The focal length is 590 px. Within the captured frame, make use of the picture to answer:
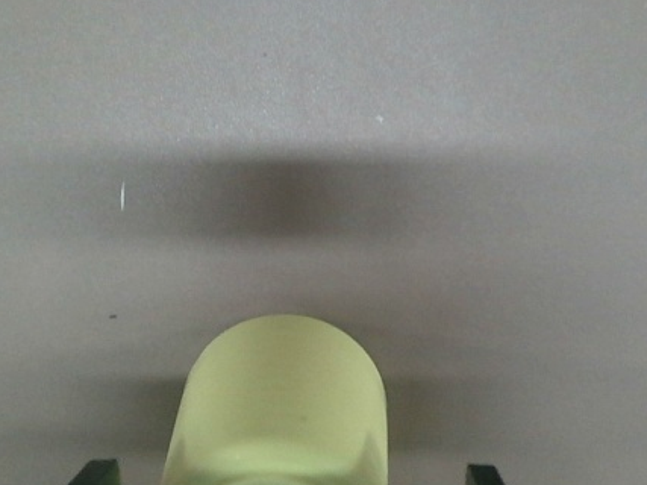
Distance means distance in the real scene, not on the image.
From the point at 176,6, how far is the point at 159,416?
14.4 centimetres

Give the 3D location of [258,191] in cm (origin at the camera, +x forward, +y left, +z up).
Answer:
(20.6, 2.3, 1.8)

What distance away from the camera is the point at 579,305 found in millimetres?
214

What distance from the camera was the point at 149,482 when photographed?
0.724ft

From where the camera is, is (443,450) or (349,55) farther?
(443,450)

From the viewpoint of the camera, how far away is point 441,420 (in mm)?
219

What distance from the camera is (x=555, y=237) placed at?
210 mm

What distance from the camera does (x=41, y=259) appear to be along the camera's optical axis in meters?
0.208

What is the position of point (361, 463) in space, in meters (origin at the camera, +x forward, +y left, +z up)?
(0.143, -0.009, -0.055)

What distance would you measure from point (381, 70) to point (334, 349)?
0.095 metres

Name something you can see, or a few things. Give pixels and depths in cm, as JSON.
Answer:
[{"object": "yellow cup", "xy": [278, 467], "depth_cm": 13.3}]

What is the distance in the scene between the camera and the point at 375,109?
0.666 ft

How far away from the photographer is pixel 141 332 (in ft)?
0.697

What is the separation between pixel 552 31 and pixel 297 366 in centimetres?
14.1

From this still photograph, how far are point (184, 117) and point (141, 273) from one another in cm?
5.7

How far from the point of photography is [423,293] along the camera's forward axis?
0.212 metres

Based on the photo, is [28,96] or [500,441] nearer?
[28,96]
